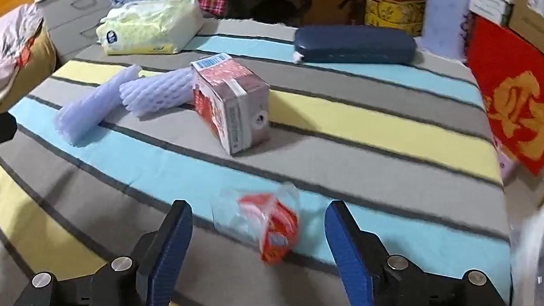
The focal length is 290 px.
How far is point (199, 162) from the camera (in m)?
0.21
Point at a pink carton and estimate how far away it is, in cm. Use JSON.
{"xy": [230, 97], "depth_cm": 18.4}
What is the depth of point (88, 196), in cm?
19.4
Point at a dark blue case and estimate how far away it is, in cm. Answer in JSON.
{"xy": [315, 42], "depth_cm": 29.9}
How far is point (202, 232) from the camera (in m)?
0.17
